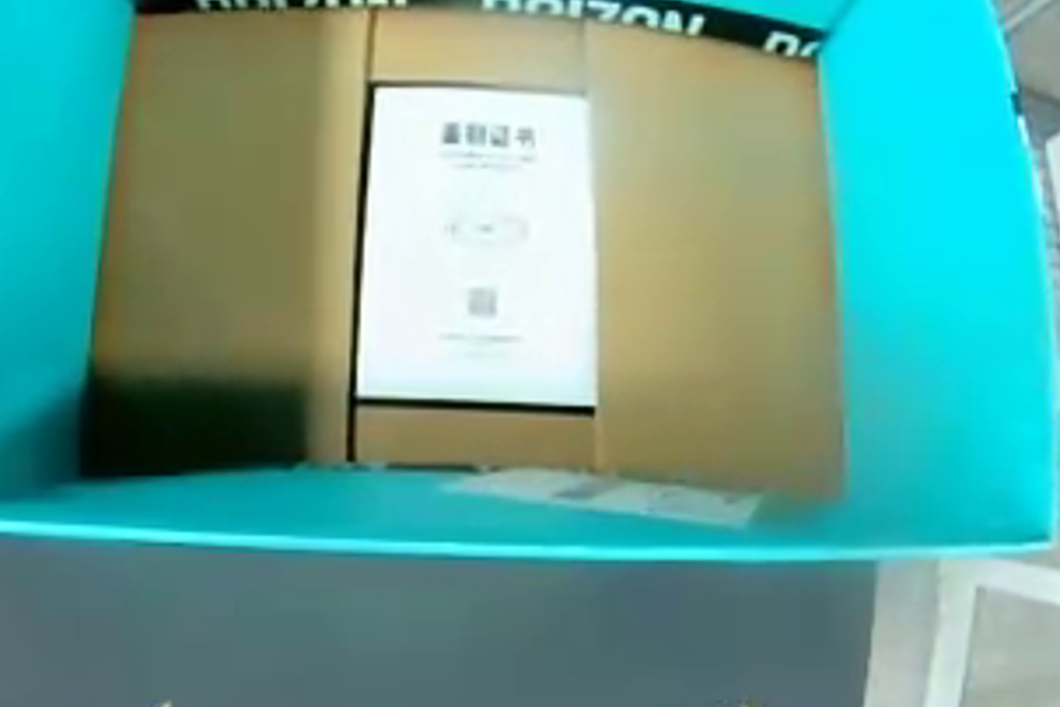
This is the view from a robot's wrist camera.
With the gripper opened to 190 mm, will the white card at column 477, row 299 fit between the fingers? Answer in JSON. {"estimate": true}
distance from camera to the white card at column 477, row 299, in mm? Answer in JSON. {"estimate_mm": 346}
